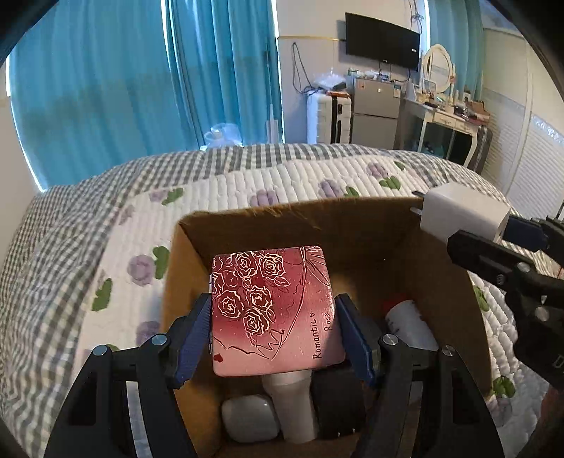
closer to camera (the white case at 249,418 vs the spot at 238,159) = white case at 249,418
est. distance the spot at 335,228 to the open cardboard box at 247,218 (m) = 0.08
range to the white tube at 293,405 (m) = 0.14
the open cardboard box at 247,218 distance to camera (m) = 0.16
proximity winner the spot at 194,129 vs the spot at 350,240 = spot at 350,240
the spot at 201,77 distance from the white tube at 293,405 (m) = 2.20
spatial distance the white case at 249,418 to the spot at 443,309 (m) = 0.19
